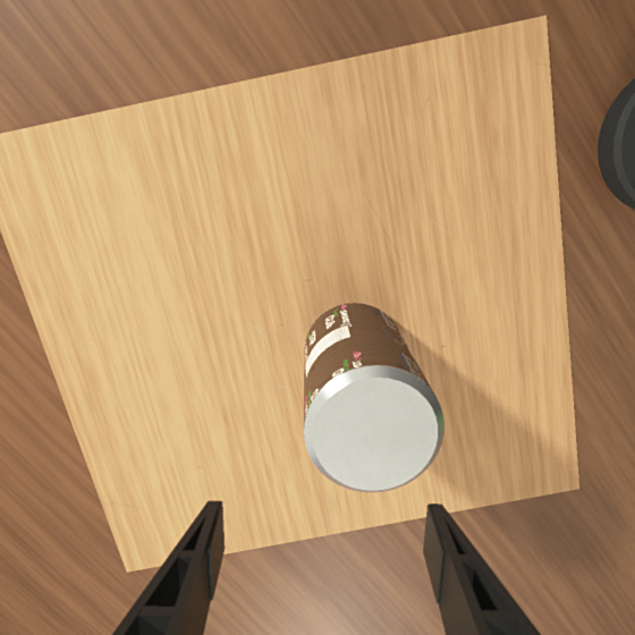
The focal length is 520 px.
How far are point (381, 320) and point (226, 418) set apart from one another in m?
0.137

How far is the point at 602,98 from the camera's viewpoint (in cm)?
31.8

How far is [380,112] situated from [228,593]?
372 mm

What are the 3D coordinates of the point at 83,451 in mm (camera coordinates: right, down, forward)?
(-168, 97, 376)

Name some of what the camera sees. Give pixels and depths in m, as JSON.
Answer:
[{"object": "can", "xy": [366, 401], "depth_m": 0.236}]

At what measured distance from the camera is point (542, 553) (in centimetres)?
41.0

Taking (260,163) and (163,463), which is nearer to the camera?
(260,163)

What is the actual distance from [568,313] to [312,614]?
0.305 m

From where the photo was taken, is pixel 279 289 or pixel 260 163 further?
pixel 279 289

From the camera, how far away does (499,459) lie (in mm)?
385

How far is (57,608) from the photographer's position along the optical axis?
1.361 feet

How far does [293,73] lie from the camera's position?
310 mm

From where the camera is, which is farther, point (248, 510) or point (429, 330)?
point (248, 510)

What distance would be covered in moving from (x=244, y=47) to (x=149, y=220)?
11.9 centimetres

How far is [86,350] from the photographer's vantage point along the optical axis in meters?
0.355

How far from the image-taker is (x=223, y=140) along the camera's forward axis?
319 mm

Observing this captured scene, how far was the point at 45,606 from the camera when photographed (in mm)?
414

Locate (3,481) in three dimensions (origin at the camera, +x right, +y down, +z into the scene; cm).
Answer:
(-22.9, 12.0, 38.2)
